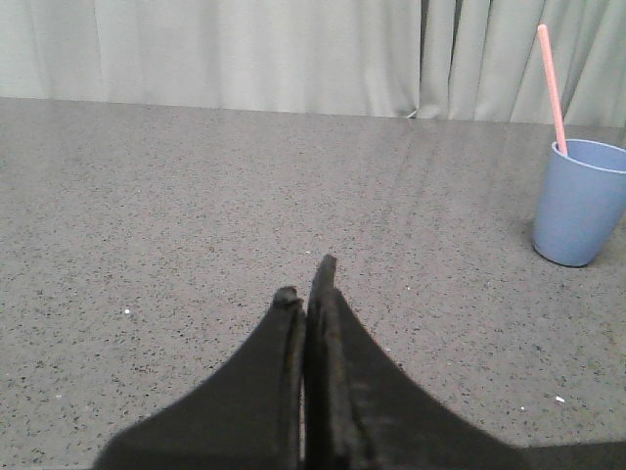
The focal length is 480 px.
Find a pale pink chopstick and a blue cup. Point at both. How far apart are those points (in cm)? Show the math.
Pale pink chopstick: pixel (542, 31), depth ≈ 43.8 cm
Blue cup: pixel (581, 206), depth ≈ 42.3 cm
Offset in the image plane ≈ 16.0 cm
Depth offset = 43.8 − 42.3 = 1.5 cm
Straight-line distance = √(offset in the image plane² + depth offset²) = √(16.0² + 1.5²) = 16.1 cm
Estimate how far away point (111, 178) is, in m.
0.549
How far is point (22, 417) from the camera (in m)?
0.277
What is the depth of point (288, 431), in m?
0.068
